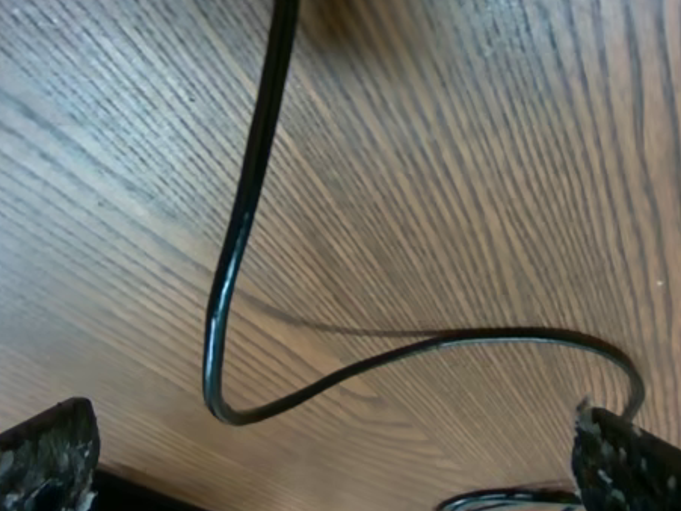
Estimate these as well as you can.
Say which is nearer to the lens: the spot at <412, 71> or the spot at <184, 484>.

The spot at <412, 71>.

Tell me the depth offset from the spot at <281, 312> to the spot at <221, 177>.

Approximately -5.2 cm.

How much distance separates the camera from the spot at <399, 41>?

Approximately 12.3 cm.

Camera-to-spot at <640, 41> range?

Approximately 12.5 cm.

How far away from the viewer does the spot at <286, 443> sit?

Approximately 30.3 cm.

